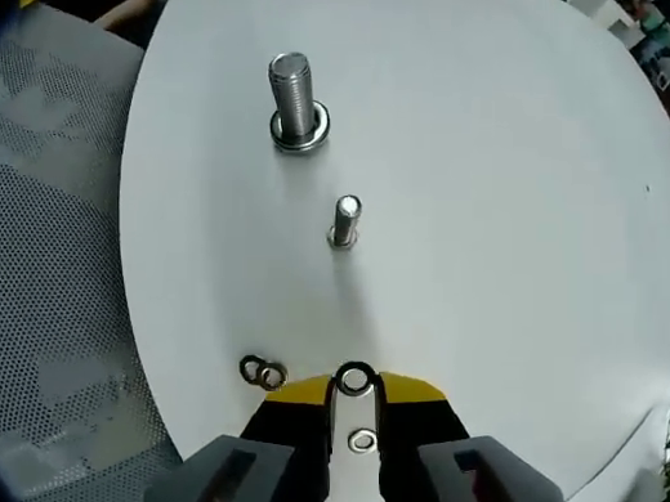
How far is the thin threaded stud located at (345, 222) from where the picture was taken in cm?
10.7 centimetres
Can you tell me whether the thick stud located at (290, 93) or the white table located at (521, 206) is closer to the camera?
the thick stud
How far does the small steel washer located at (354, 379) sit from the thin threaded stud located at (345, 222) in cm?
7.6 centimetres
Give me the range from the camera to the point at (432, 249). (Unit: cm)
15.9 centimetres
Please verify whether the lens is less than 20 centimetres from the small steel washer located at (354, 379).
yes
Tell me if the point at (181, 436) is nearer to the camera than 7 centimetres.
no
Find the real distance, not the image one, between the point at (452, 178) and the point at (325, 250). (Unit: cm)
9.8 centimetres
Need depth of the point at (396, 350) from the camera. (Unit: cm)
15.1 centimetres
